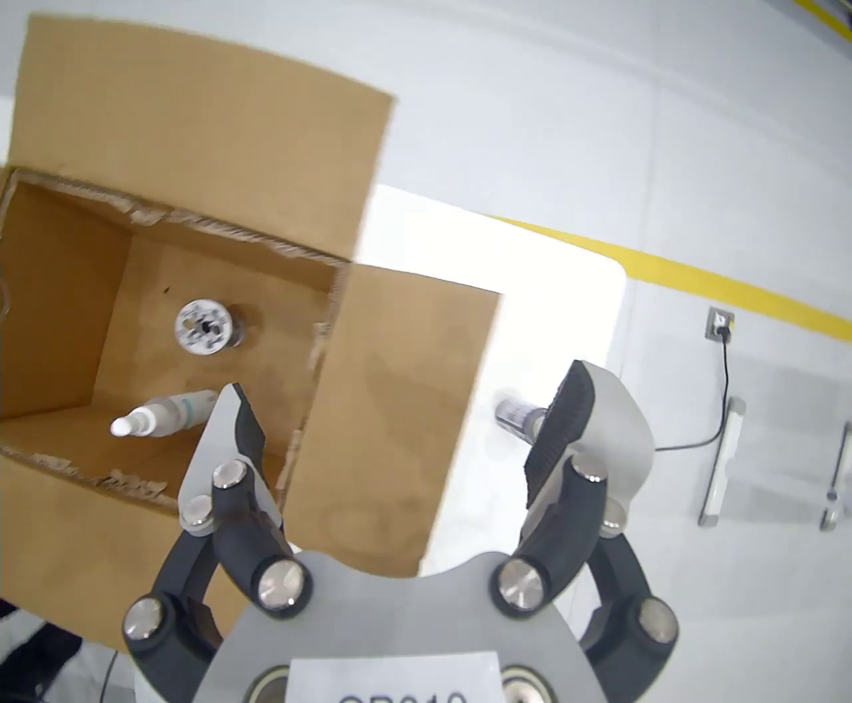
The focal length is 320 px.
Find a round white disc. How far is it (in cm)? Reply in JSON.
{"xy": [203, 327], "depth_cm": 33.5}
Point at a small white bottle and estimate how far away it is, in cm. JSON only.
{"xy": [163, 418], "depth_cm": 29.2}
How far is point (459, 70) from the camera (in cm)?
103.1
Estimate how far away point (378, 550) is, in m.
0.22
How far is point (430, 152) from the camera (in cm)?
100.9
